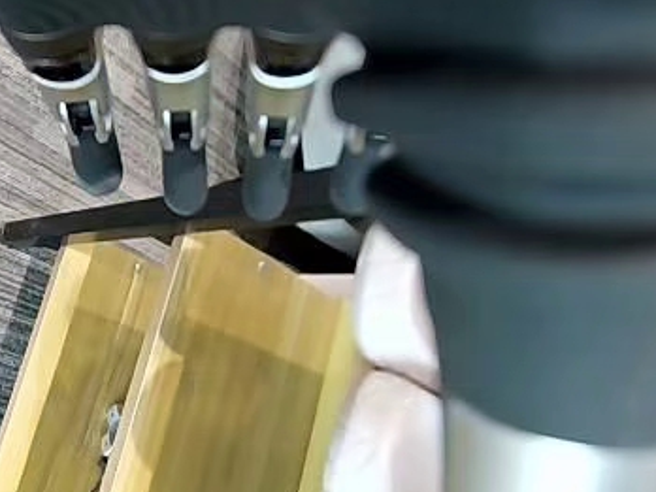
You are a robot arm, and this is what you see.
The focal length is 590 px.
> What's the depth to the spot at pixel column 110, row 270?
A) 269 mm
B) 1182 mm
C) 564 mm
C
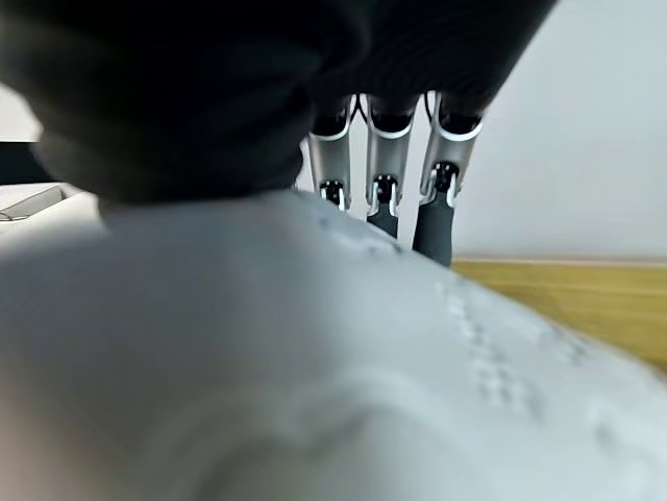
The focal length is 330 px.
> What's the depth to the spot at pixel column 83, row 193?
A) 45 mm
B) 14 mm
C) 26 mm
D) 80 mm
D
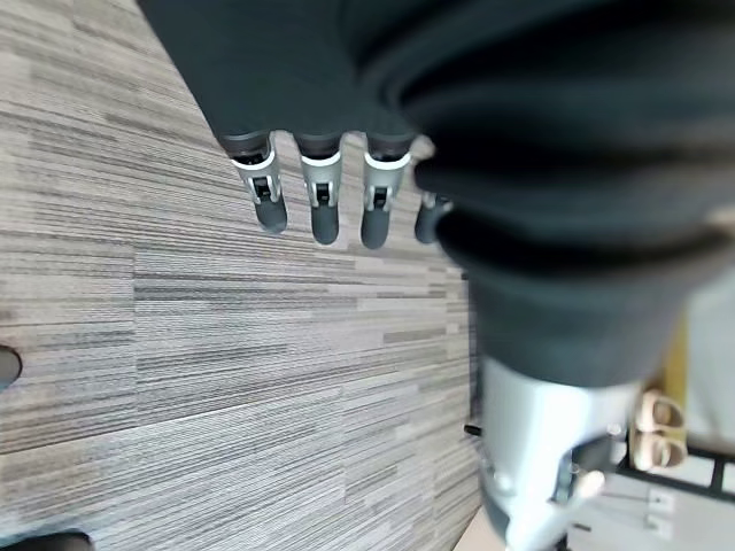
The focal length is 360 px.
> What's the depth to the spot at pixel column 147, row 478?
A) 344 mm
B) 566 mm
B
